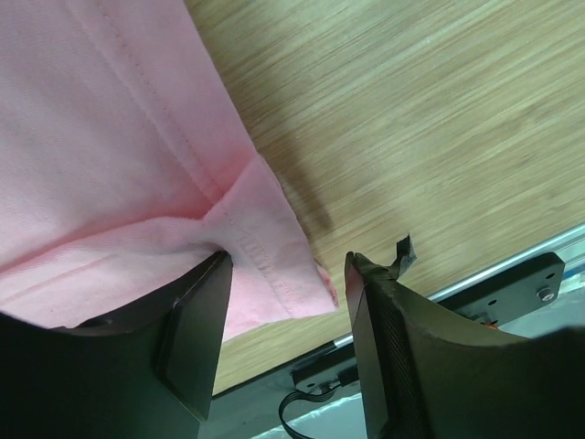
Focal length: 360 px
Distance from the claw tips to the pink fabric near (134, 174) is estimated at 6.8 centimeters.
